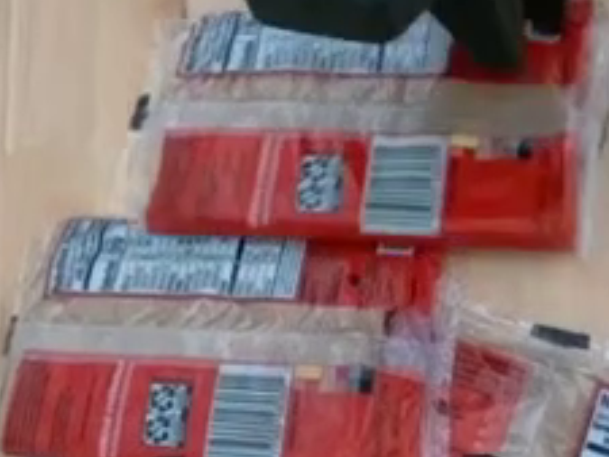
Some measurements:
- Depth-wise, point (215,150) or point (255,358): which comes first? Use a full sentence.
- In the comparison between point (215,150) and point (255,358), the closer to the camera is point (255,358).
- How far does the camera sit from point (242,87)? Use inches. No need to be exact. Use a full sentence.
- Along the camera's viewing axis, point (242,87) is 15 inches out.
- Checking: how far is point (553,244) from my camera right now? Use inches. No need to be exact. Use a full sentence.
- Measured from the camera, point (553,244) is 12 inches away.
